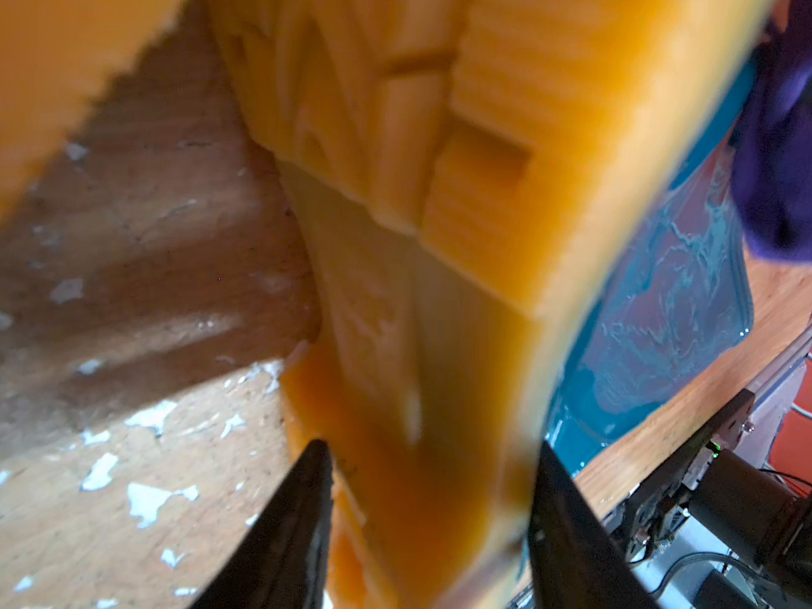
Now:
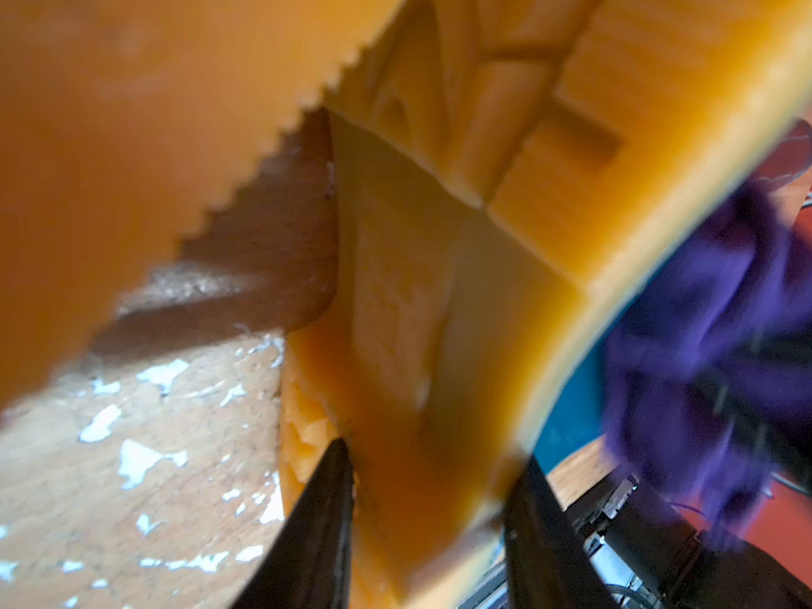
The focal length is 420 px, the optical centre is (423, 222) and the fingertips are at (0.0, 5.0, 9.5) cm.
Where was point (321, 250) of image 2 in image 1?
[294, 270]
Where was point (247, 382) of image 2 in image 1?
[244, 411]
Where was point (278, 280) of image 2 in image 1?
[254, 306]
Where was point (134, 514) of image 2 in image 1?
[157, 550]
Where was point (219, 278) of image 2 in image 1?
[188, 315]
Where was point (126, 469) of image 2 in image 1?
[137, 510]
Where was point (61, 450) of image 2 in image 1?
[66, 501]
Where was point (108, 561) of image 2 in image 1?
[142, 595]
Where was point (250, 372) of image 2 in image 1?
[245, 401]
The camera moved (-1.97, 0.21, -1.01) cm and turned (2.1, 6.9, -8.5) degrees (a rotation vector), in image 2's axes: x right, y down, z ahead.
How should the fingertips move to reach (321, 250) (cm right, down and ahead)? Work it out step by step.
Match in image 1: (294, 270)
Lens distortion: small
Corrected for the turn = (294, 270) rotated by (-2.1, -6.9, 8.5) degrees = (228, 264)
Shift in x = 228 - 321 = -93 px
Pixels from centre = 228 - 423 = -195 px
Depth = (focal length * move right - pixels from centre * move ahead) / shift = (420 * (-1.97) - (-195) * (-1.01)) / (-93) = (-827.4 - 196.95) / (-93) = -1024.35 / (-93) = 11.0 cm
Right of the camera = (x - centre x) * depth / focal length = (321 - 423) * 11.0 / 420 = -2.7 cm
Down from the camera = (y - centre y) * depth / focal length = (250 - 222) * 11.0 / 420 = 0.7 cm
From the fingertips = (right, down, depth) - fingertips = (-2.7, 0.7, 11.0) - (0.0, 5.0, 9.5) = (-2.7, -4.3, 1.5) cm
Would the fingertips close on that exact spot? no
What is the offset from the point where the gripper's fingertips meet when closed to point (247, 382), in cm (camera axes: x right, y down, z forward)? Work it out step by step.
Match in image 1: (244, 411)
Lens distortion: small
Corrected for the turn = (244, 411) rotated by (-2.1, -6.9, 8.5) degrees = (147, 408)
Shift in x = 147 - 247 = -100 px
Pixels from centre = 147 - 423 = -276 px
Depth = (focal length * move right - pixels from centre * move ahead) / shift = (420 * (-1.97) - (-276) * (-1.01)) / (-100) = (-827.4 - 278.76) / (-100) = -1106.16 / (-100) = 11.1 cm
Right of the camera ~ -4.7 cm
Down from the camera ~ 4.0 cm
From the fingertips = (right, down, depth) - fingertips = (-4.7, 4.0, 11.1) - (0.0, 5.0, 9.5) = (-4.7, -1.0, 1.6) cm
Would the fingertips close on that exact spot? no
